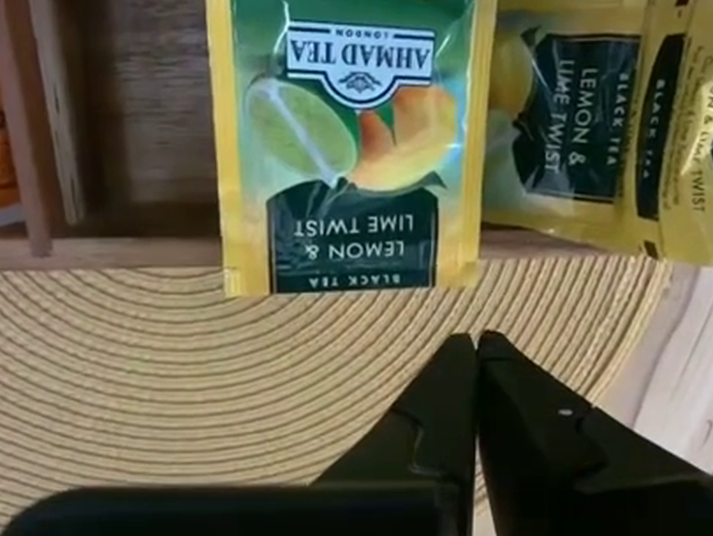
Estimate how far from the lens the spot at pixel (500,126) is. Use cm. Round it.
16 cm.

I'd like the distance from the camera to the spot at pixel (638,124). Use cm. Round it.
14 cm.

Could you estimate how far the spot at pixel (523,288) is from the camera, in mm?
218 mm.

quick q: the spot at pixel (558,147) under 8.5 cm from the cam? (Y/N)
N.

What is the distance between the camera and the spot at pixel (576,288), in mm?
219 mm.

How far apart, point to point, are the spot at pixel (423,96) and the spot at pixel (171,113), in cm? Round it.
8 cm.

